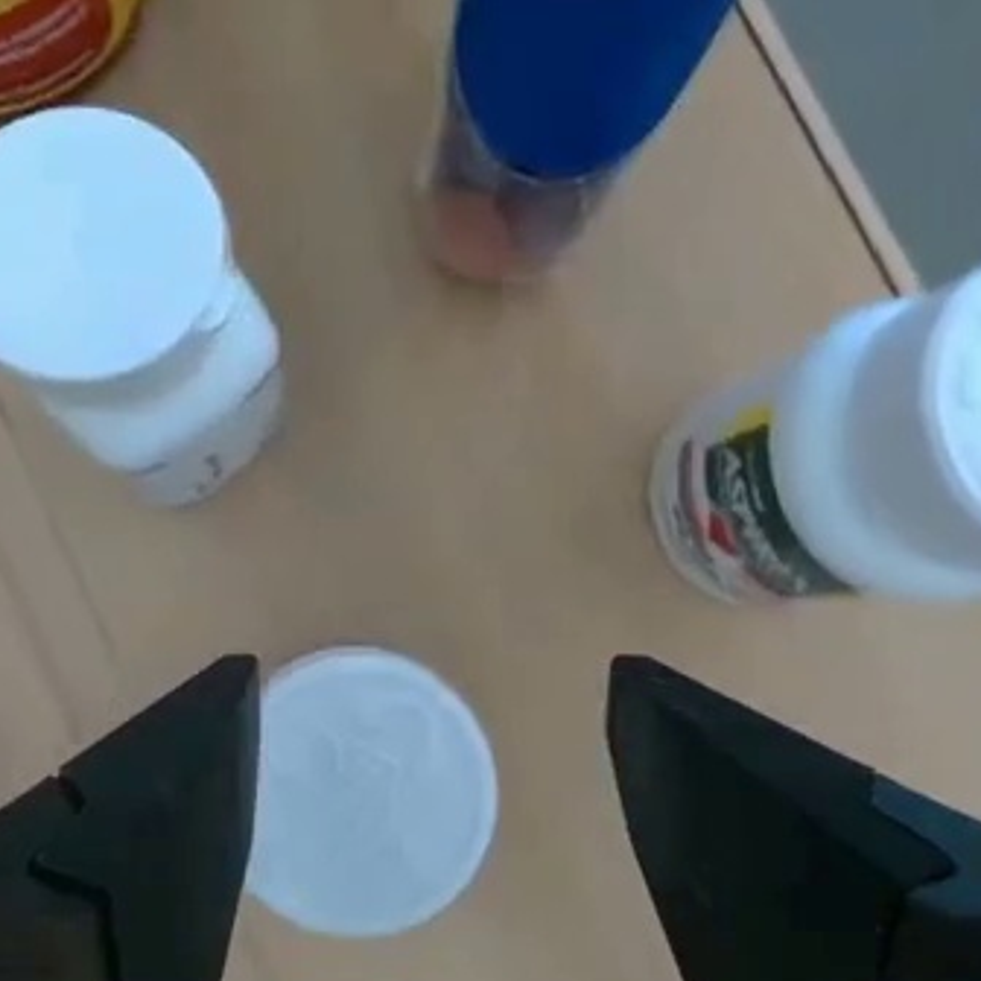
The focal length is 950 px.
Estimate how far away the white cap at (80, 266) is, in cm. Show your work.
Physical span ≈ 3.9 cm
Endpoints: (80, 109), (80, 381)
Apparent span = 381 − 109 = 272 px
Distance from the camera = focal length × physical span ÷ apparent span = 950 × 3.9 ÷ 272 = 13.6 cm
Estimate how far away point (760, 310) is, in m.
0.222
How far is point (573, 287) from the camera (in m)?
0.220
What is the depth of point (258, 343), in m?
0.150
